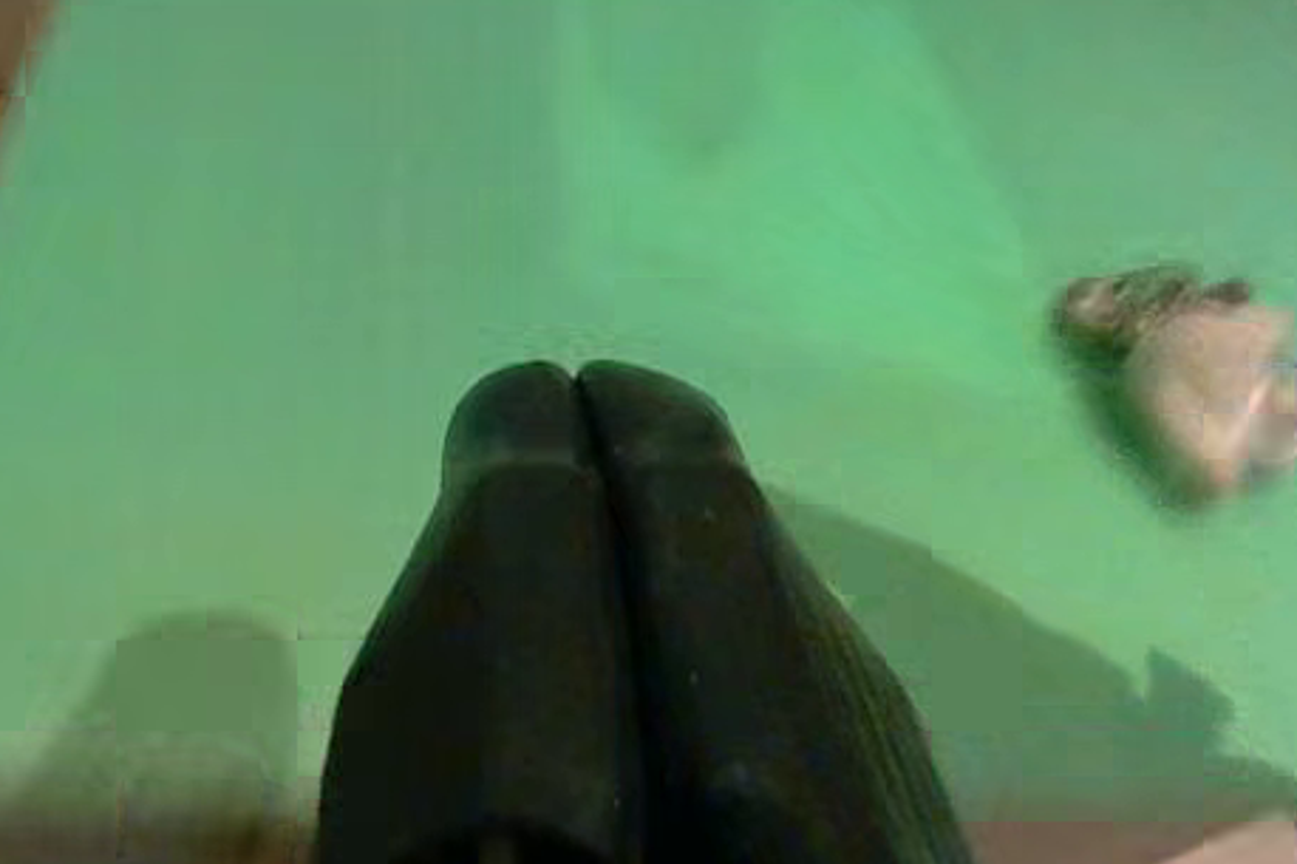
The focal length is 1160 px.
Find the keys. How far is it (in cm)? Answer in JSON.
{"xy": [1207, 386], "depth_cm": 25.3}
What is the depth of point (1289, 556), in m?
0.25
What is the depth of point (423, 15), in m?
0.31
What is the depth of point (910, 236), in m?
0.30
